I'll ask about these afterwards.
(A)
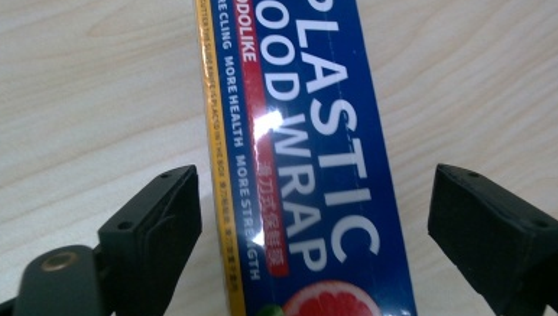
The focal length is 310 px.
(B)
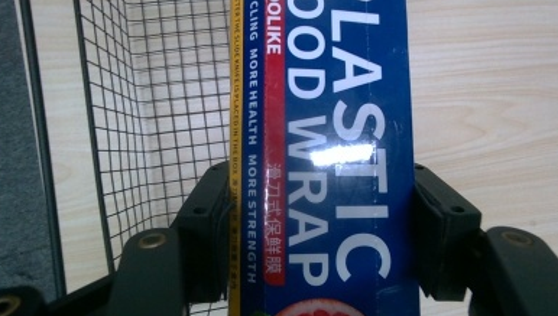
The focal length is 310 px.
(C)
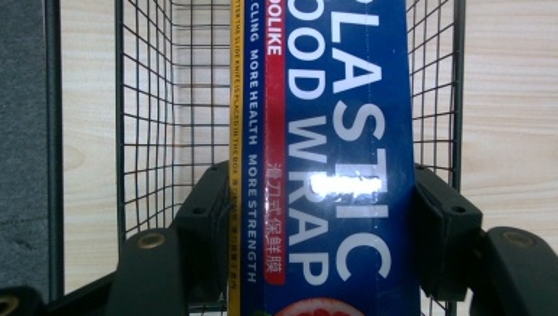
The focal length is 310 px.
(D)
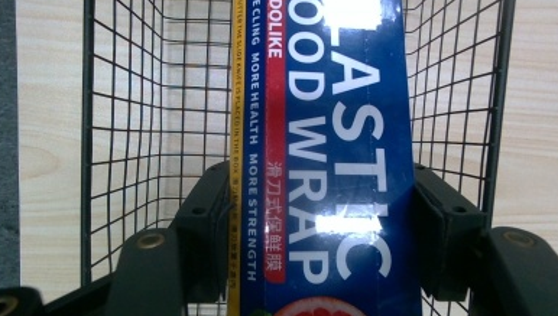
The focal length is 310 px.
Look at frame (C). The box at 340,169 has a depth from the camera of 8.0 centimeters.
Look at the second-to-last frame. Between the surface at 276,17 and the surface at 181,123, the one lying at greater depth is the surface at 181,123.
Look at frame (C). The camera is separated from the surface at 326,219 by 7.7 centimeters.
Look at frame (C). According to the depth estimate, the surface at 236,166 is 8.1 centimeters from the camera.
